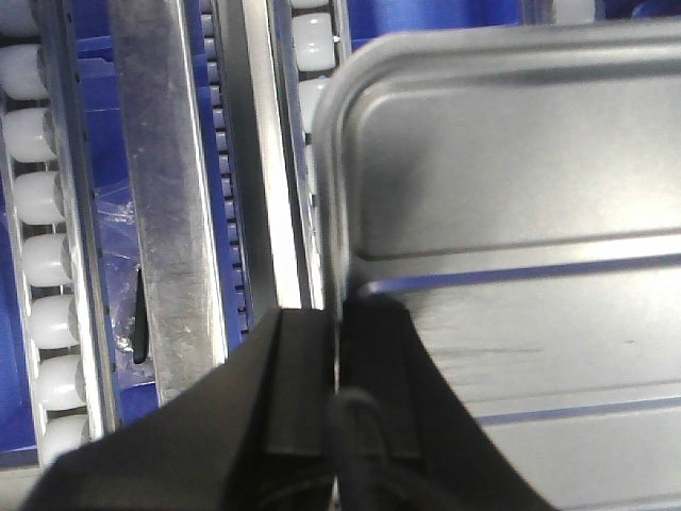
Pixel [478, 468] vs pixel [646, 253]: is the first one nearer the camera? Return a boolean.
True
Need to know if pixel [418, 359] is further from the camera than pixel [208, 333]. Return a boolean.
False
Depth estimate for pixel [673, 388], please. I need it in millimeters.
121
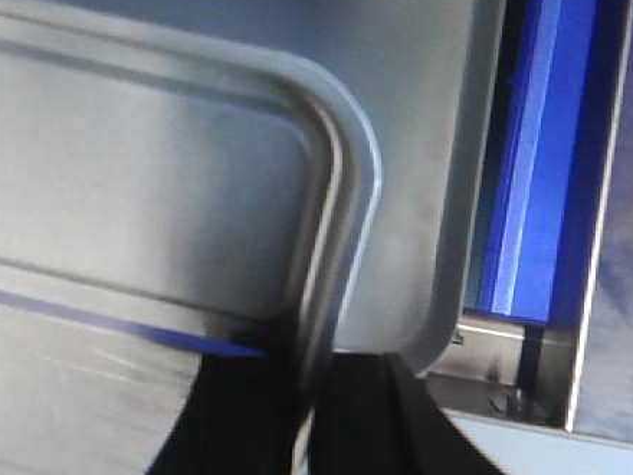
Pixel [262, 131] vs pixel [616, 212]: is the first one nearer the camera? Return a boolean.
True
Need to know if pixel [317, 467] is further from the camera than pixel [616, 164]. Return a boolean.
False
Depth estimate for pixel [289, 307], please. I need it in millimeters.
135
